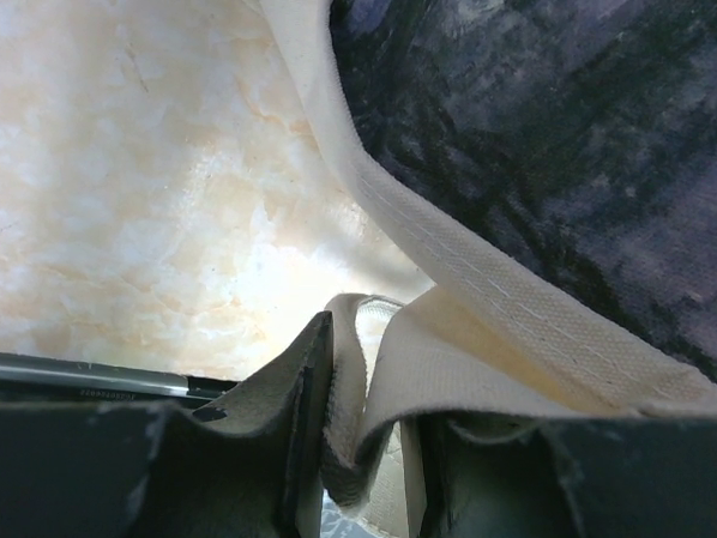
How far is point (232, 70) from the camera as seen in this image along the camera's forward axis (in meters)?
0.236

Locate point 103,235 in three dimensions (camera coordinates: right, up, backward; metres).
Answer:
(-0.144, 0.019, -0.264)

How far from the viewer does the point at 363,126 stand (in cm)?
27.4

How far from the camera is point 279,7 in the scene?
0.218m

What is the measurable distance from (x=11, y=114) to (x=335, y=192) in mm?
167

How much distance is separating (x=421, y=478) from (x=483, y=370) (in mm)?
25

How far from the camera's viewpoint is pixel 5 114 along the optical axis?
22.2cm

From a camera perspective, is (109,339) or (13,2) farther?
(109,339)

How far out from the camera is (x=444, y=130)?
275mm

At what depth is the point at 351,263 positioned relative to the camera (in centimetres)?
31.6

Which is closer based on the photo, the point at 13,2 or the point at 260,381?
the point at 260,381

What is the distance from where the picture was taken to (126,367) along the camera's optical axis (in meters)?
0.316

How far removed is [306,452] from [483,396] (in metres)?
0.035

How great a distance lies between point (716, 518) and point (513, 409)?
49 millimetres

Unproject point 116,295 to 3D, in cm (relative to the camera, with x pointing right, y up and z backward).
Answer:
(-14.8, -1.6, -28.6)

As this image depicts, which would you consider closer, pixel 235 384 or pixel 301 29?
pixel 301 29

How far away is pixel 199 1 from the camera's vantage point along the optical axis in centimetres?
21.7

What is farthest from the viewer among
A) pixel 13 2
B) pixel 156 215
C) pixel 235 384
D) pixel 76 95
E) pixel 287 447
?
pixel 235 384

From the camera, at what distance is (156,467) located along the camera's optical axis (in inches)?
1.37

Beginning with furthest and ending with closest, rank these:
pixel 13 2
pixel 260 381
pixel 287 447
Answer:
pixel 13 2
pixel 260 381
pixel 287 447

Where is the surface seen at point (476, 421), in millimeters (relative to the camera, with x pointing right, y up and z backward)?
(19, -24, -73)

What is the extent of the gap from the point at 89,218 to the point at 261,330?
0.421 ft

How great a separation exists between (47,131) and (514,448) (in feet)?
0.872
